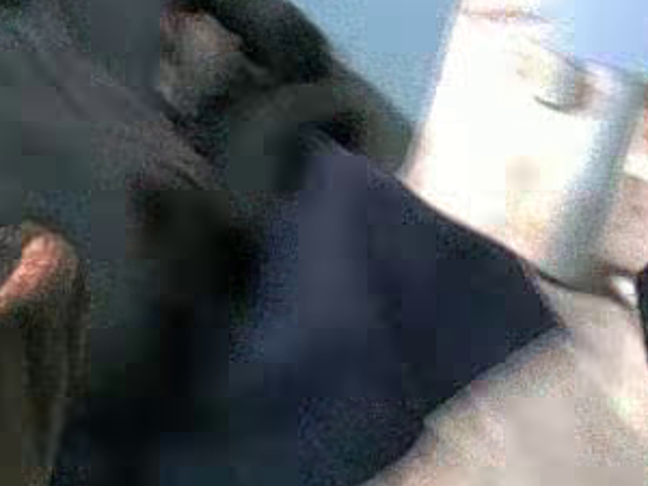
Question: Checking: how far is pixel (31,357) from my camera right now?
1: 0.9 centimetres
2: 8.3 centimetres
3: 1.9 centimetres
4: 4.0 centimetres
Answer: 2

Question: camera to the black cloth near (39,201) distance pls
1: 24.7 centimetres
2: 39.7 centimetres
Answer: 1

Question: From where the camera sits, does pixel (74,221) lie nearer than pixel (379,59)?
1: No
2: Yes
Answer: 2

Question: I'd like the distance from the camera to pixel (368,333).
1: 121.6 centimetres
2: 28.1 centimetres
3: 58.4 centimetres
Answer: 2

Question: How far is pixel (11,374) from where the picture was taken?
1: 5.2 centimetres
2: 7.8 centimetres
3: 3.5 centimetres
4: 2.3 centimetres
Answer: 2

